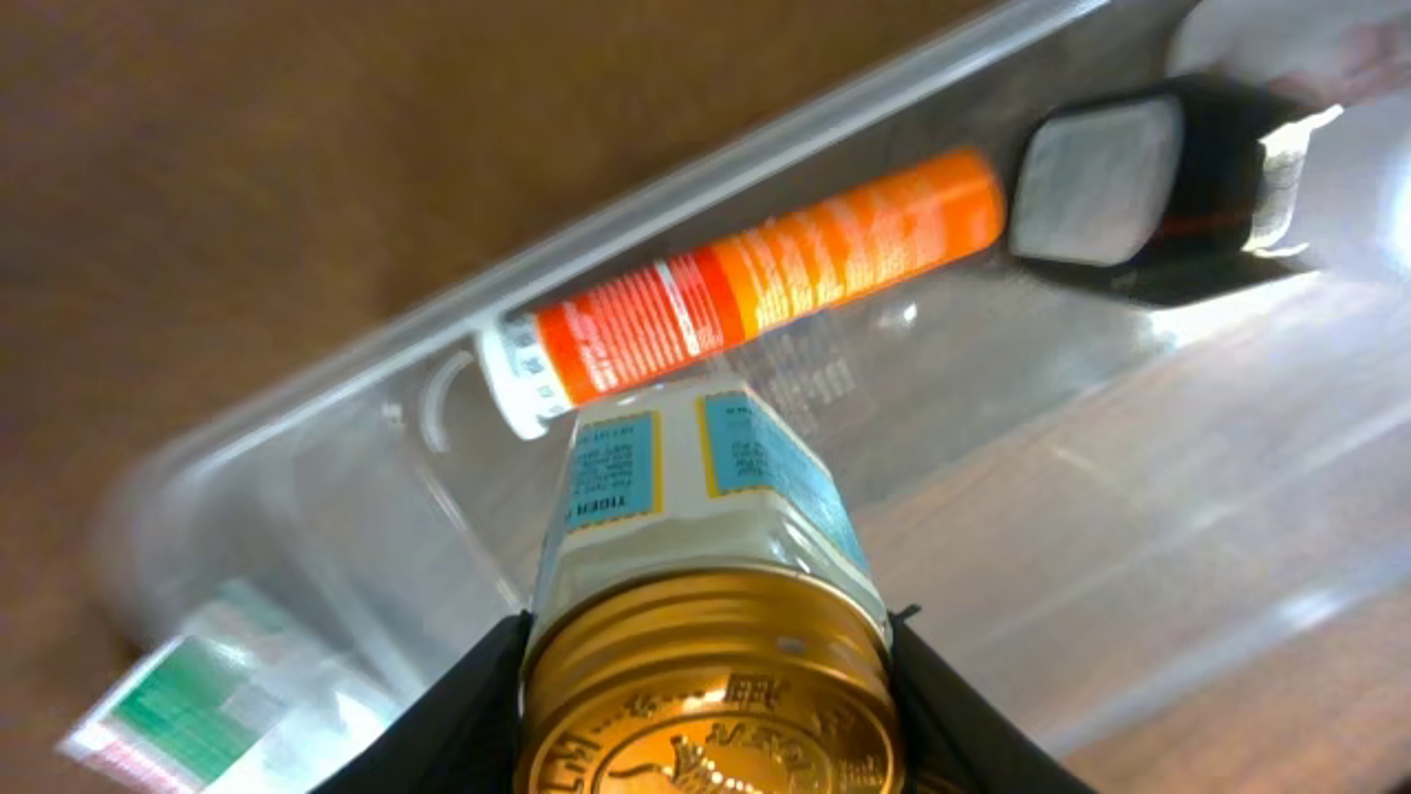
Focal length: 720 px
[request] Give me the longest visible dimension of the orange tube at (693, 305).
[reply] 14 centimeters
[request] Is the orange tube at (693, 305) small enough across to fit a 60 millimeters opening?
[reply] yes
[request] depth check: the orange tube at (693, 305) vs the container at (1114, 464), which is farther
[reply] the container
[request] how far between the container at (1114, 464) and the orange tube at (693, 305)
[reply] 16 centimeters
